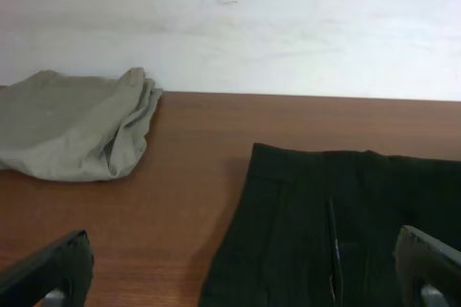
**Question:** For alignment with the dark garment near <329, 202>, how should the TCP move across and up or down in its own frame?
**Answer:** Right 9.6 cm, then down 15.6 cm

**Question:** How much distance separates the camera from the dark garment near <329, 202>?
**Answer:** 35.9 cm

